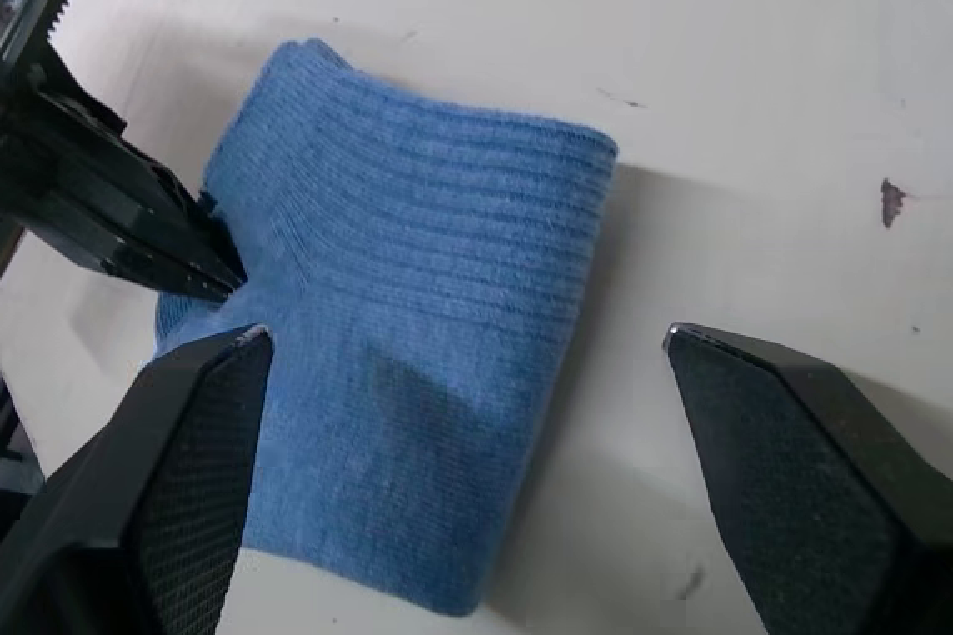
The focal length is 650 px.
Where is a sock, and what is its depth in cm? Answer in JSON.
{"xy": [420, 282], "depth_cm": 11.6}
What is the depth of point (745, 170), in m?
0.103
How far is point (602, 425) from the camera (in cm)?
10.3
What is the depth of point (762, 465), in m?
0.078
